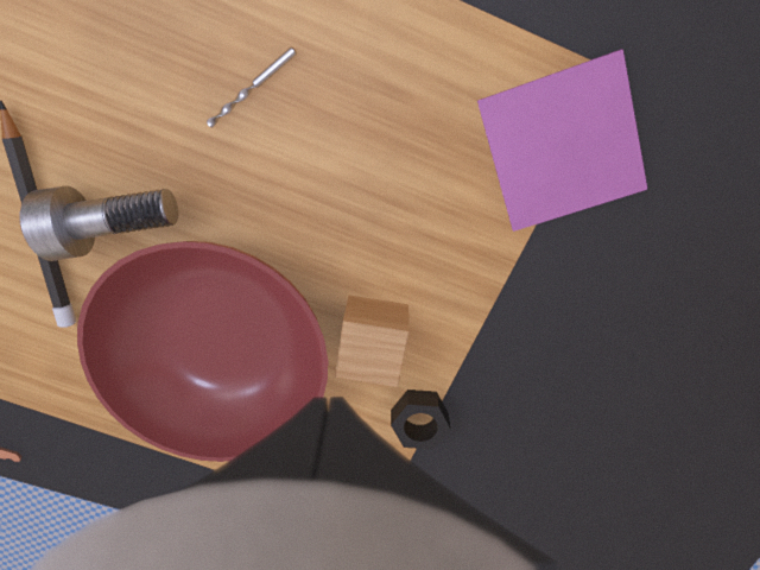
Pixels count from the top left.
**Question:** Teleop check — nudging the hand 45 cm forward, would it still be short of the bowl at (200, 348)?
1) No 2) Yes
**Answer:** 1

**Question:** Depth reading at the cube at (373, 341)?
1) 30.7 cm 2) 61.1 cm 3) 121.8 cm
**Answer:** 1

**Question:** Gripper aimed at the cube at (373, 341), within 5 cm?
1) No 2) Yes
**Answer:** 1

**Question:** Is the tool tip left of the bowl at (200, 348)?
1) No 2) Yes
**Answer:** 1

